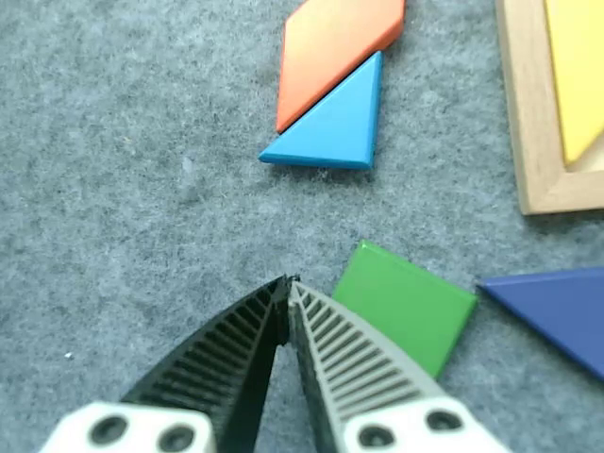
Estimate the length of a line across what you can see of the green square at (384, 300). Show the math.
Physical size ≈ 3.5 cm
Edges: (341, 278), (457, 338)
Size in the image = √((457 − 341)² + (338 − 278)²) = 131 px
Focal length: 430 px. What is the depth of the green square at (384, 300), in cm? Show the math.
Distance from the camera = focal length × physical size / size in the image = 430 × 3.5 / 131 = 11.5 cm
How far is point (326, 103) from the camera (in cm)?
12.6
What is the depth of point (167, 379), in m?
0.09
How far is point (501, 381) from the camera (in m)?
0.12
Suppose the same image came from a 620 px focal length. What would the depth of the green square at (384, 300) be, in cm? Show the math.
Distance from the camera = focal length × physical size / size in the image = 620 × 3.5 / 131 = 16.6 cm
